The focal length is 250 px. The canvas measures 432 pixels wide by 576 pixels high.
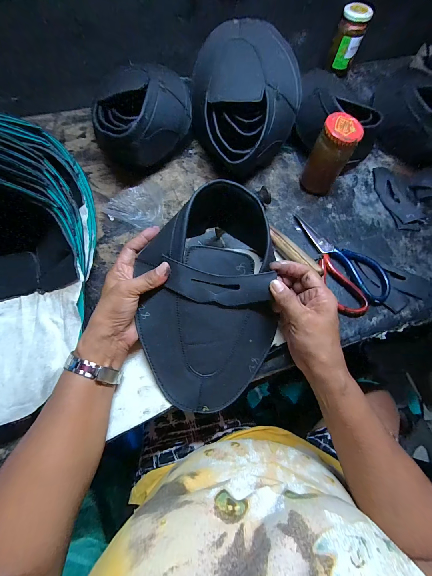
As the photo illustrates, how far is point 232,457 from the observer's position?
28.5 centimetres

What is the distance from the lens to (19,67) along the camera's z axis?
486 millimetres

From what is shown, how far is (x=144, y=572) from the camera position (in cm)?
15.7

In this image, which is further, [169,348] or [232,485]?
[169,348]

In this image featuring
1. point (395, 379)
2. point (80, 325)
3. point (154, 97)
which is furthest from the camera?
point (395, 379)

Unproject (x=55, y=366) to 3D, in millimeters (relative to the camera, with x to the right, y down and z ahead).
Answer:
(-183, 89, 288)

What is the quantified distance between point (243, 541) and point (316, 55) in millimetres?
866

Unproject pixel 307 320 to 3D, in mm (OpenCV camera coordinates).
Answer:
(94, 34, 262)

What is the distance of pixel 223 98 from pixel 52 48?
35.9 centimetres

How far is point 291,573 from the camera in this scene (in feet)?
0.514

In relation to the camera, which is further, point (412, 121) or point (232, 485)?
point (412, 121)

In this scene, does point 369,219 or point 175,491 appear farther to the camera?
point 369,219

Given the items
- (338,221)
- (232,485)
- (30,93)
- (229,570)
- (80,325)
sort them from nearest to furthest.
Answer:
(229,570) < (232,485) < (80,325) < (338,221) < (30,93)

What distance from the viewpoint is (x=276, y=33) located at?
1.505ft

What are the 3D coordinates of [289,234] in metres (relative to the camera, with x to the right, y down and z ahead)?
(0.124, -0.092, 0.430)

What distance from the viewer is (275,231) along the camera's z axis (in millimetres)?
383

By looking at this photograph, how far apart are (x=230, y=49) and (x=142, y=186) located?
0.274 metres

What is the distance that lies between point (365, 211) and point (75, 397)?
52.2 cm

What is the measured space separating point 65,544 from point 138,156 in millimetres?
481

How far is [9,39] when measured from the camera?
1.500 ft

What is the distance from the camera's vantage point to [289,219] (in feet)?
1.454

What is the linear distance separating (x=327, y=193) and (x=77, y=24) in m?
0.553

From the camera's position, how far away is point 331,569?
0.151m
